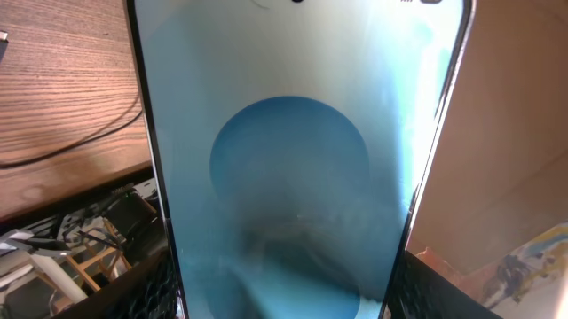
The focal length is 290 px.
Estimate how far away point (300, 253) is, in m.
0.09
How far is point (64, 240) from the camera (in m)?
0.43
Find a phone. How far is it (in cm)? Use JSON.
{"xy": [296, 87], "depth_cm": 6.6}
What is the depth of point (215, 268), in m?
0.09
